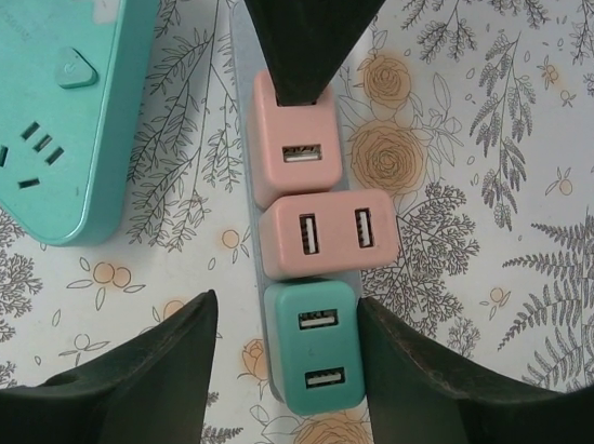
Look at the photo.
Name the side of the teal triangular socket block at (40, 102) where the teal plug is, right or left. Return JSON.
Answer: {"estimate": "right"}
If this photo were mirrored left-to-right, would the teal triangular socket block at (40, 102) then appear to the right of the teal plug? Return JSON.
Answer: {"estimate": "yes"}
